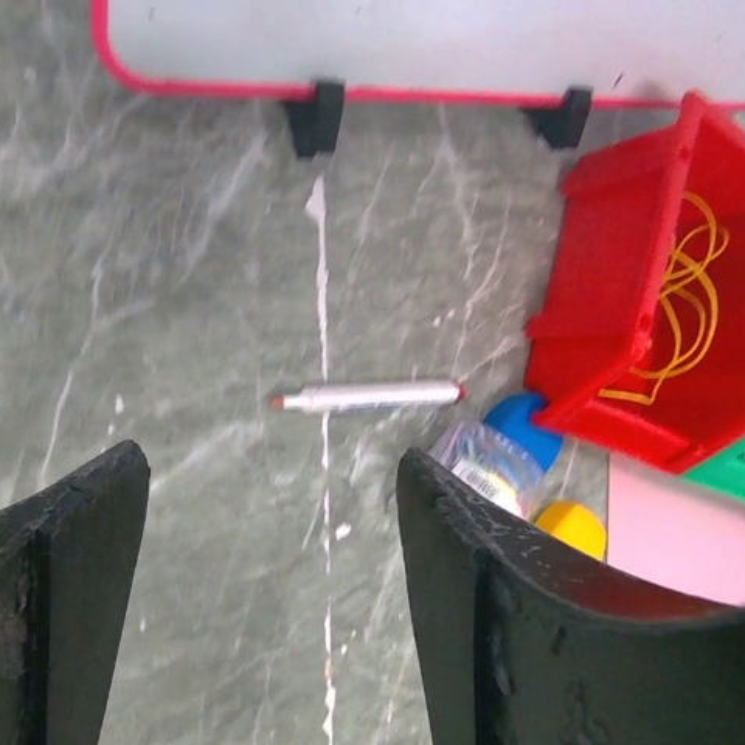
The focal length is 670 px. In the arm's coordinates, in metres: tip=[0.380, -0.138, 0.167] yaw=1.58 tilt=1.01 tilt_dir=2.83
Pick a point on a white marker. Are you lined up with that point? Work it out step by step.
White marker: at (325, 396)
Where the gripper would land if lowered straight down: (123, 430)
Error right in the picture ≈ 0.093 m
Error up in the picture ≈ 0.016 m
Picture right, in the arm's axes = (cos(yaw), sin(yaw)) = (cos(1.58), sin(1.58)) = (-0.009, 1.000)
Picture up, in the arm's axes = (-sin(yaw), cos(yaw)) = (-1.000, -0.009)
Move = error right * picture right + error up * picture up = 0.093 * (-0.009, 1.000) + 0.016 * (-1.000, -0.009) = (-0.017, 0.093) m
New position = tip + move = (0.380, -0.138) + (-0.017, 0.093) = (0.363, -0.045) m
Length of the move = sqrt((-0.017)^2 + 0.093^2) = 0.095 m
Lined up (within 0.02 m)? 0.095 >= 0.02, so no
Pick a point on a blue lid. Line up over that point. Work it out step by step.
Blue lid: at (520, 404)
Where the gripper would land if lowered straight down: (123, 430)
Error right in the picture ≈ 0.211 m
Error up in the picture ≈ 0.013 m
Picture right, in the arm's axes = (cos(yaw), sin(yaw)) = (cos(1.58), sin(1.58)) = (-0.009, 1.000)
Picture up, in the arm's axes = (-sin(yaw), cos(yaw)) = (-1.000, -0.009)
Move = error right * picture right + error up * picture up = 0.211 * (-0.009, 1.000) + 0.013 * (-1.000, -0.009) = (-0.015, 0.211) m
New position = tip + move = (0.380, -0.138) + (-0.015, 0.211) = (0.365, 0.073) m
Length of the move = sqrt((-0.015)^2 + 0.211^2) = 0.212 m
Lined up to begin with (within 0.02 m)? 0.212 >= 0.02, so no
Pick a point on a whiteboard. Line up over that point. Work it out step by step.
Whiteboard: at (412, 50)
Where the gripper would land if lowered straight down: (123, 430)
Error right in the picture ≈ 0.112 m
Error up in the picture ≈ 0.170 m
Picture right, in the arm's axes = (cos(yaw), sin(yaw)) = (cos(1.58), sin(1.58)) = (-0.009, 1.000)
Picture up, in the arm's axes = (-sin(yaw), cos(yaw)) = (-1.000, -0.009)
Move = error right * picture right + error up * picture up = 0.112 * (-0.009, 1.000) + 0.170 * (-1.000, -0.009) = (-0.171, 0.110) m
New position = tip + move = (0.380, -0.138) + (-0.171, 0.110) = (0.209, -0.028) m
Length of the move = sqrt((-0.171)^2 + 0.110^2) = 0.203 m
Lined up to begin with (within 0.02 m)? 0.203 >= 0.02, so no
